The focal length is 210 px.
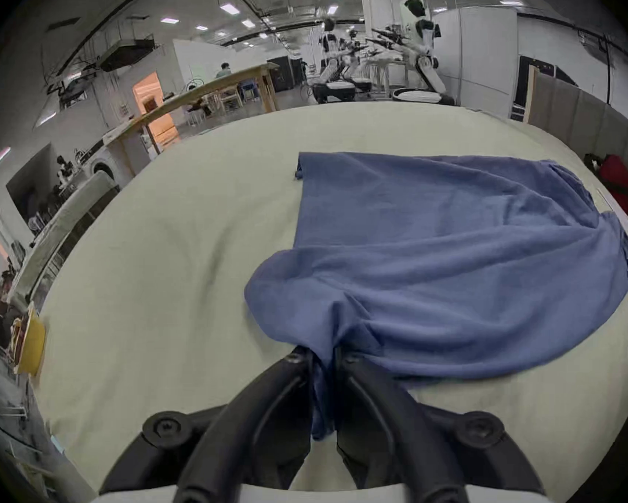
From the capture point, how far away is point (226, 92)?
168.00 inches

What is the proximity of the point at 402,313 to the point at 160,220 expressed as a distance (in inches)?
15.55

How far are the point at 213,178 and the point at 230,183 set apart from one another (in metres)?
0.07

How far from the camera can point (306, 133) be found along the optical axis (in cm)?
46.3

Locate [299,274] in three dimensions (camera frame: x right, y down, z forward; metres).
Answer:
(-0.012, 0.019, 0.171)

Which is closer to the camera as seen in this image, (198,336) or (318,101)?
(198,336)

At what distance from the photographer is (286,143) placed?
1.401 ft

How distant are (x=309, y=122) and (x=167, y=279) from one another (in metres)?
0.55

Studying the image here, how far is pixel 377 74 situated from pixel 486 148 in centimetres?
416.4

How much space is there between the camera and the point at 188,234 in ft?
0.84

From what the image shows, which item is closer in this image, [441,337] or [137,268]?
[441,337]

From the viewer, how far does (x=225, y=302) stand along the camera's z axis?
17.3cm

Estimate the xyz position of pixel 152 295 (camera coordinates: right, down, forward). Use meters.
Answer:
(-0.189, 0.050, 0.195)

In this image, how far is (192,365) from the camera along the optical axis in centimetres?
13.8

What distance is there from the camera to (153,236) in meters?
0.28

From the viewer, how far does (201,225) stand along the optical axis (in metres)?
0.27

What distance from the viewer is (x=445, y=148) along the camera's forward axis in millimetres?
321

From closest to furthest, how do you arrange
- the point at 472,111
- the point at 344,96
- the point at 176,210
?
the point at 176,210 < the point at 472,111 < the point at 344,96

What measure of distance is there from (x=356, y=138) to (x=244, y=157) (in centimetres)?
24.3

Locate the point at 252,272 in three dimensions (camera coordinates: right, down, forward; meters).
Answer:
(-0.058, 0.020, 0.190)

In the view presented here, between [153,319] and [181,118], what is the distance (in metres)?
7.21

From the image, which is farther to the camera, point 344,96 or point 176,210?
point 344,96

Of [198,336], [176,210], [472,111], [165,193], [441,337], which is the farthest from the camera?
[472,111]
